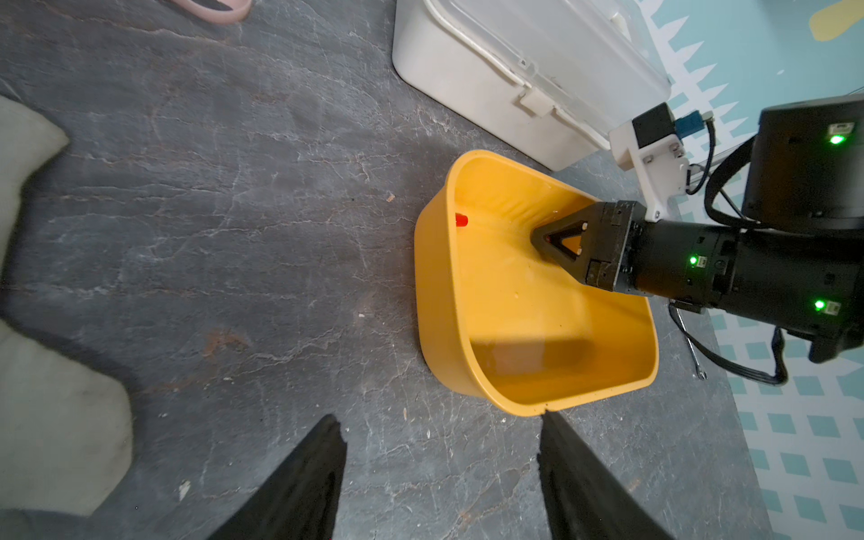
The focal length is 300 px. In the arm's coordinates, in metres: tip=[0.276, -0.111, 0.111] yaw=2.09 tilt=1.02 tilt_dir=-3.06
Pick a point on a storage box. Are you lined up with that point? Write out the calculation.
Storage box: pixel (432, 304)
Spot straight below the gripper: (335, 419)
Offset right in the image ≈ 0.042 m
Offset up in the image ≈ 0.062 m
Image right, in the arm's axes = (cos(yaw), sin(yaw)) = (cos(2.09), sin(2.09)) = (-0.496, 0.868)
Image up, in the arm's axes = (-sin(yaw), cos(yaw)) = (-0.868, -0.496)
Move = offset right × image right + offset up × image up = 0.042 × (-0.496, 0.868) + 0.062 × (-0.868, -0.496) = (-0.075, 0.006) m
New position = tip + move = (0.276, -0.111) + (-0.075, 0.006) = (0.201, -0.105) m
Distance to move = √((-0.075)² + 0.006²) = 0.075 m
Lined up (within 0.02 m)? 0.075 ≥ 0.02, so no
